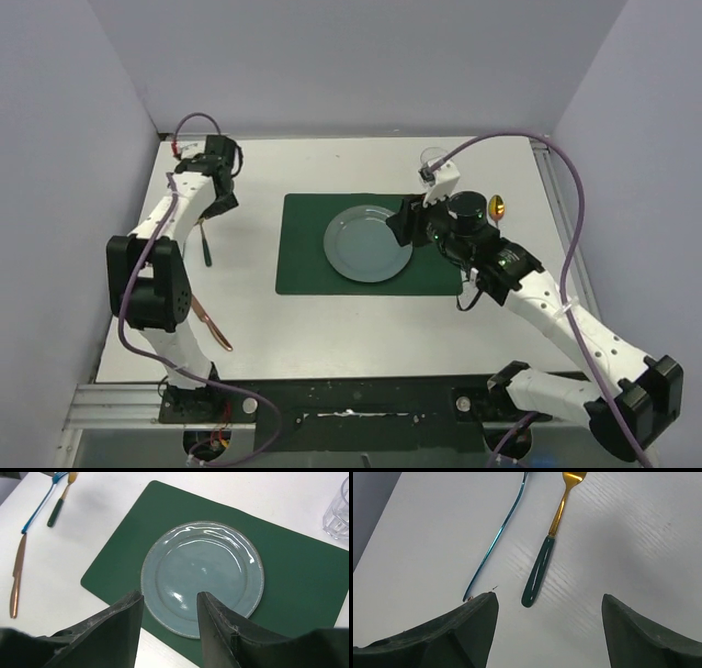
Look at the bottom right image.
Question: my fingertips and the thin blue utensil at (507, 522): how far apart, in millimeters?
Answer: 138 mm

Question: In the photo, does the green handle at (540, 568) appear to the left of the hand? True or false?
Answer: True

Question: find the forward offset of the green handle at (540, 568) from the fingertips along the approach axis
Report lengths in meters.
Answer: 0.082 m

